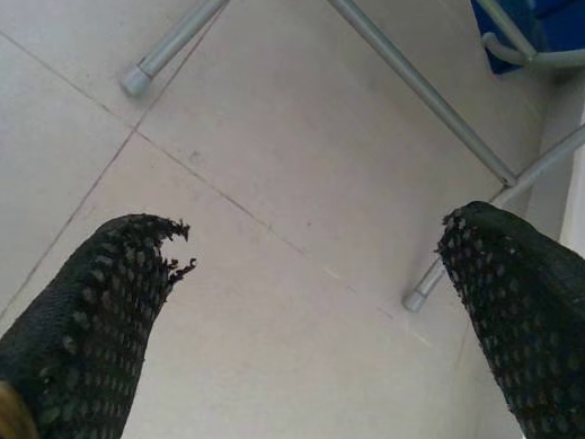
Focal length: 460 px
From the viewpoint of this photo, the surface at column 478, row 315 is 8.8 centimeters away.
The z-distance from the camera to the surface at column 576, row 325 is 6.4 centimeters.
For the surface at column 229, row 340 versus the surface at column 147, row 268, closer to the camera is the surface at column 147, row 268.
